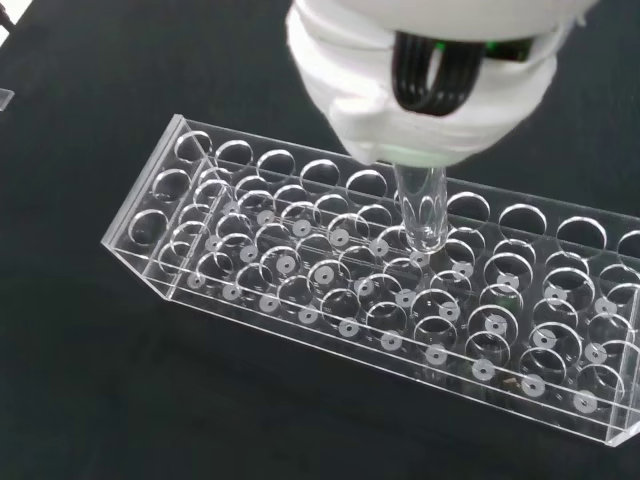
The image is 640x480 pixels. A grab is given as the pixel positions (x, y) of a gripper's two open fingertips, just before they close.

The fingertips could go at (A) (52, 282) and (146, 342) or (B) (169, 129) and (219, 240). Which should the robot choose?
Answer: B

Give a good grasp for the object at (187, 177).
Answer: [[221, 203], [232, 122]]

